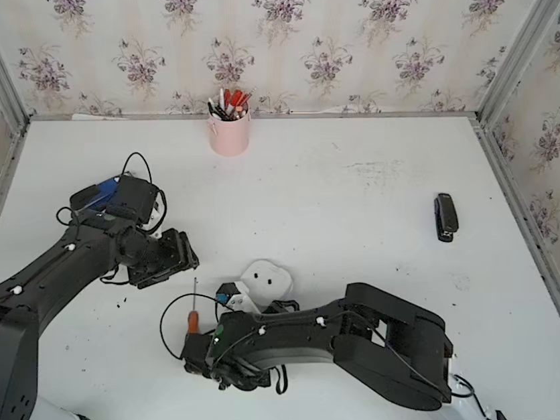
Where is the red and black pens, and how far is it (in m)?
(230, 106), 1.111 m
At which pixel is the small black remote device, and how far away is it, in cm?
(446, 219), 99.6 cm
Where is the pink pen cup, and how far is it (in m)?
(228, 138), 1.140 m
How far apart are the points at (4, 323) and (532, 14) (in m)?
1.137
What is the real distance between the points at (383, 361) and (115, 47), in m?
0.881
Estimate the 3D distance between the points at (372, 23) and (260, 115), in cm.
35.6
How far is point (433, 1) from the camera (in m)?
1.049
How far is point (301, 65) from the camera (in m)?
1.170
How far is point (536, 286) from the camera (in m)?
0.963
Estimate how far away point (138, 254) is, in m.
0.738
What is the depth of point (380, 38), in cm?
111.8
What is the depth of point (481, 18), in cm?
107.8
